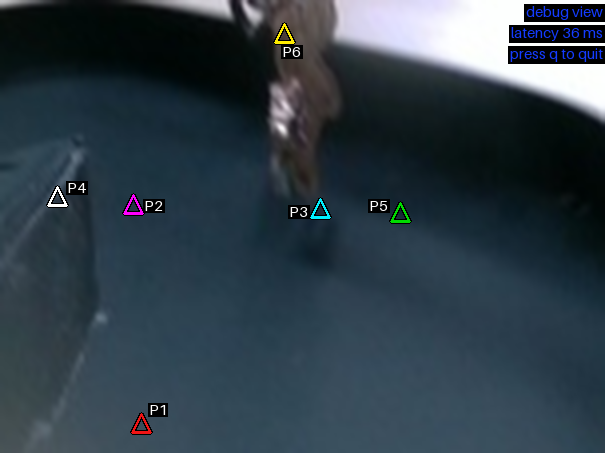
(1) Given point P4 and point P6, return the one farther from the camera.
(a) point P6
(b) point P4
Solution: (a) point P6
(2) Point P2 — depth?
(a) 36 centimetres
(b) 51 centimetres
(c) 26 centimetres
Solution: (c) 26 centimetres
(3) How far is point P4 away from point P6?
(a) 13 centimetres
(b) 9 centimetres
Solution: (a) 13 centimetres
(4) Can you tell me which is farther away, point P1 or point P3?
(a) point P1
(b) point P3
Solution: (b) point P3
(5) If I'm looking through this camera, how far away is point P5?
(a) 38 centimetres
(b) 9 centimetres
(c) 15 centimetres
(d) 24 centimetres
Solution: (d) 24 centimetres
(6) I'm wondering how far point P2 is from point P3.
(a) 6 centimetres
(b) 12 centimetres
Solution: (a) 6 centimetres
